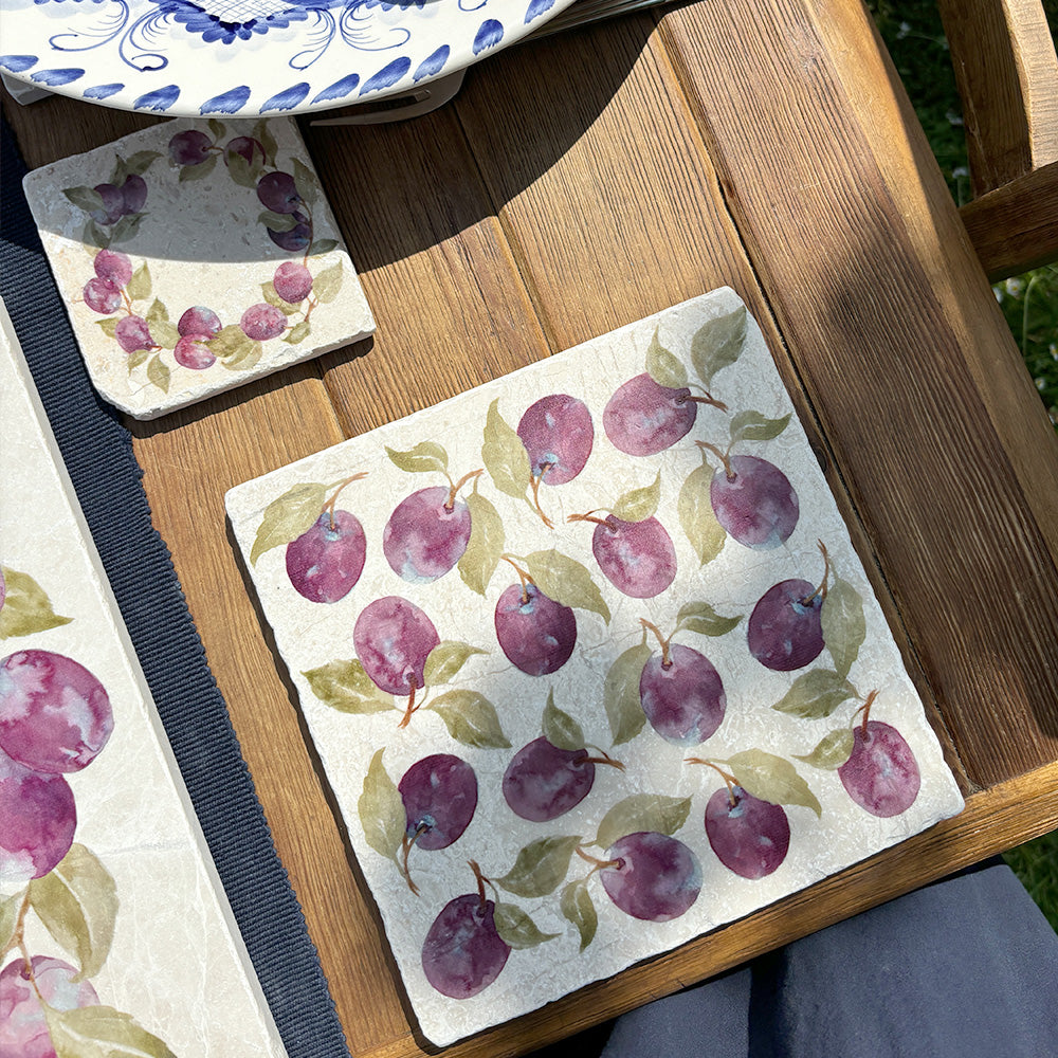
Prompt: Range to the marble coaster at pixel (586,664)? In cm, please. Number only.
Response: 48.3

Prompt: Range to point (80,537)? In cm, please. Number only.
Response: 48.5

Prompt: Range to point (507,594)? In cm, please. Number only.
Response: 48.6

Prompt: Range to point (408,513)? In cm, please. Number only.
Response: 49.1

